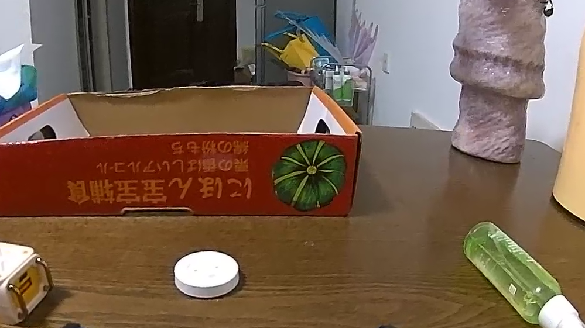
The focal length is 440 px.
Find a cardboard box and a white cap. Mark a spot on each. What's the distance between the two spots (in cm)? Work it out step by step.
Cardboard box: pixel (205, 151), depth ≈ 32.7 cm
White cap: pixel (202, 275), depth ≈ 26.6 cm
Difference across the image ≈ 8.7 cm
Depth difference = 32.7 - 26.6 = 6.1 cm
Total distance = √(difference across the image² + depth difference²) = √(8.7² + 6.1²) = 10.6 cm
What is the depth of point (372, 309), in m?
0.248
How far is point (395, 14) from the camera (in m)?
1.547
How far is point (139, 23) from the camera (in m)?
4.332
